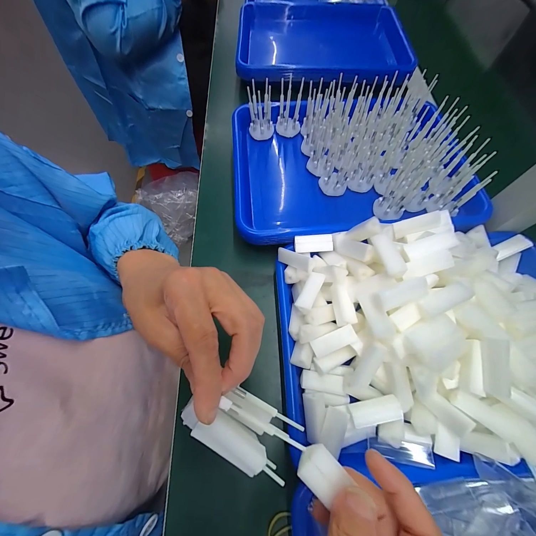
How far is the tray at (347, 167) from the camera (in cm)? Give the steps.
Opposite edges: (233, 172), (495, 154)
True size ~ 37.6 cm
Apparent size = sqrt((495 - 233)**2 + (172 - 154)**2) = 263 px
Focal length ~ 250 px
Depth = focal length * true size / apparent size = 250 * 37.6 / 263 = 35.7 cm
